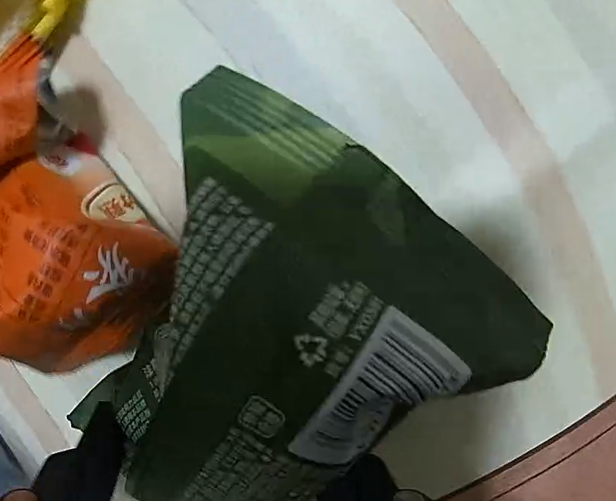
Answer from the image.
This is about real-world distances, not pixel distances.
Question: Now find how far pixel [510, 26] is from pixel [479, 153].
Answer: Straight line: 3.0 centimeters.

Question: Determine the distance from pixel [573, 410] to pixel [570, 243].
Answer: approx 4.1 centimeters

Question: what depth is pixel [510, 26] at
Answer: 8.2 centimeters from the camera.

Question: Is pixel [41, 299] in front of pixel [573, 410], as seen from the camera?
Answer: yes

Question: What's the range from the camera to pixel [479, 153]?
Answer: About 8.7 centimeters from the camera.

